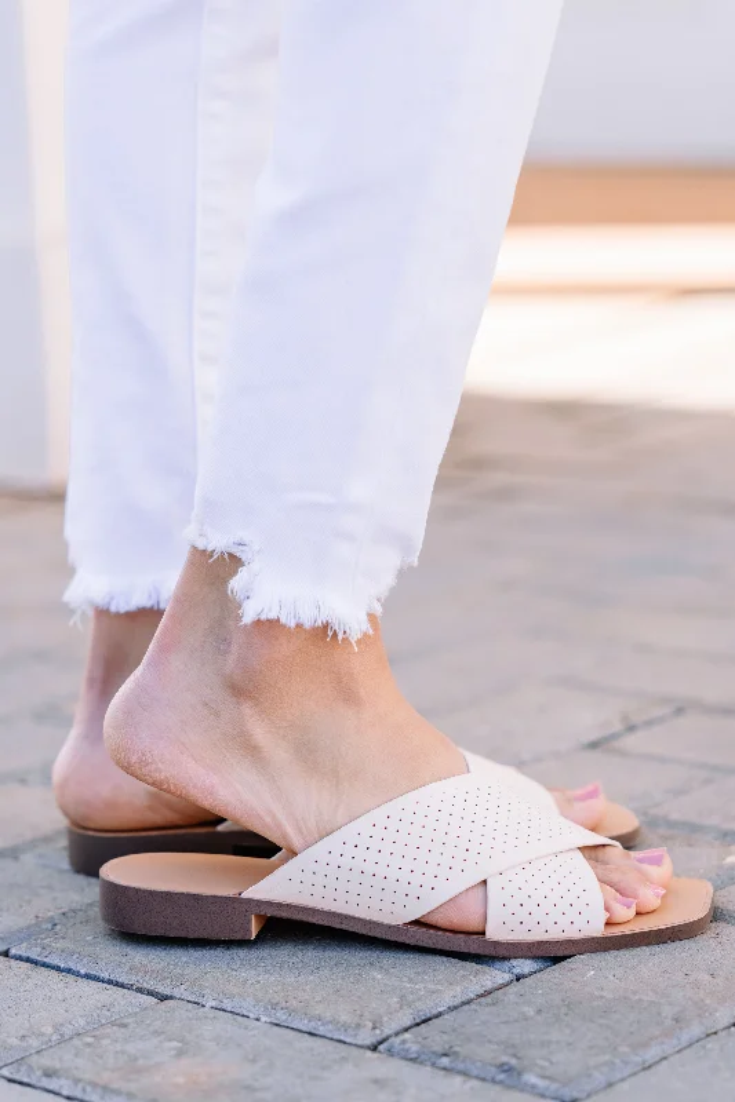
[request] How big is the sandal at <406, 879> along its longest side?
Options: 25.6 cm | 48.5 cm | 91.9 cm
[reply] 25.6 cm
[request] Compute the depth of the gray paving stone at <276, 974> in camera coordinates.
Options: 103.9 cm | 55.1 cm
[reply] 103.9 cm
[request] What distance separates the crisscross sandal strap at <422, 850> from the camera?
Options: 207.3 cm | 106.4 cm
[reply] 106.4 cm
